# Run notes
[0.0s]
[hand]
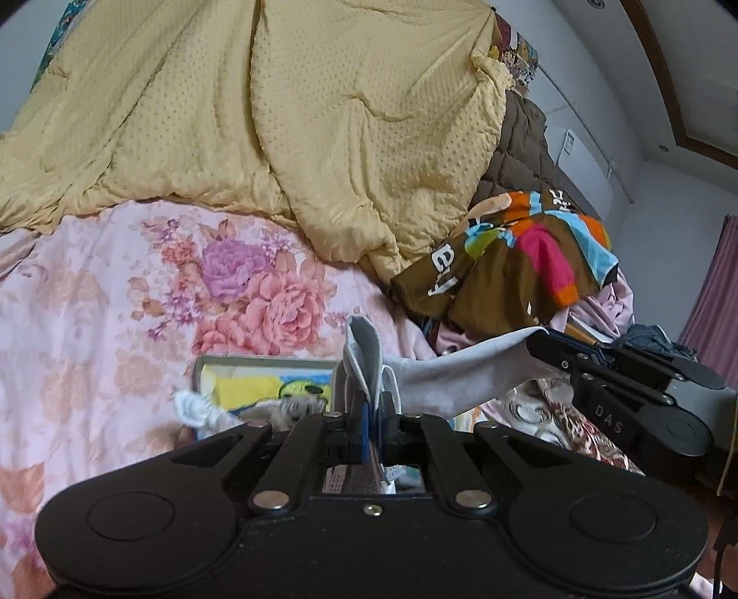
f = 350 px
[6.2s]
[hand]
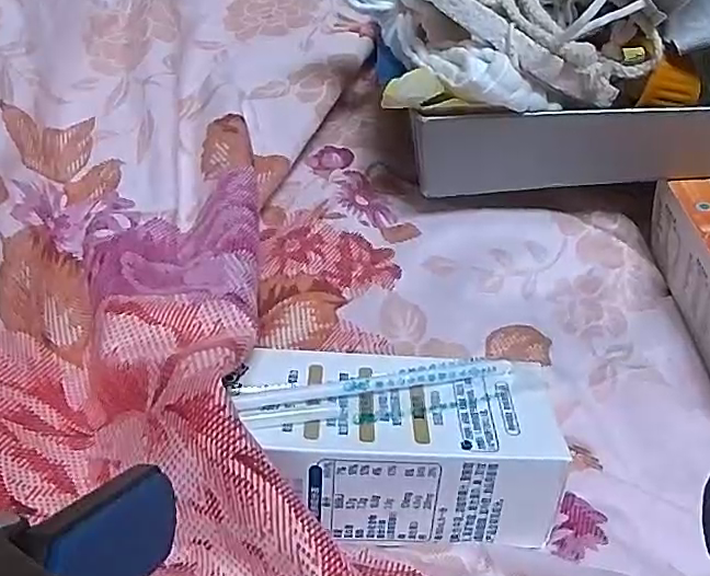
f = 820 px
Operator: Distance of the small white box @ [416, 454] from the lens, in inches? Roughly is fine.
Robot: around 9 in
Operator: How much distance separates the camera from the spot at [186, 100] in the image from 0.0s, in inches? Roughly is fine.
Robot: around 21 in
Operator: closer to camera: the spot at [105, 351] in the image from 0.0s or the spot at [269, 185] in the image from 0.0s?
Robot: the spot at [105, 351] in the image from 0.0s
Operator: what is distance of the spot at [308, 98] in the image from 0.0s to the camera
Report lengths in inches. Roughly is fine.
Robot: around 29 in
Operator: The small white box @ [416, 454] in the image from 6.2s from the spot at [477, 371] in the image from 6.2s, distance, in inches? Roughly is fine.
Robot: around 2 in
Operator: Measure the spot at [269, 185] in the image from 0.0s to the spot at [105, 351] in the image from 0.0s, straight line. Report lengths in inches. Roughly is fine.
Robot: around 18 in
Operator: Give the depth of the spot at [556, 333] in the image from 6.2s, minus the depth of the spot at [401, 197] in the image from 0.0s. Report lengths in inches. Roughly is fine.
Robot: -19 in
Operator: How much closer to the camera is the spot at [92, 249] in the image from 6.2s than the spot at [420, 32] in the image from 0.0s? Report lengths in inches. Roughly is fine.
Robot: 23 in
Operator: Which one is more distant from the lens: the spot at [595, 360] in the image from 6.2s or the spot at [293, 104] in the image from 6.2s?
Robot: the spot at [293, 104] in the image from 6.2s
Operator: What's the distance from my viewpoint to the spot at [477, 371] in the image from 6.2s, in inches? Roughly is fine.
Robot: around 10 in
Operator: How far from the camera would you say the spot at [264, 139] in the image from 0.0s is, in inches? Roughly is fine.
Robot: around 26 in
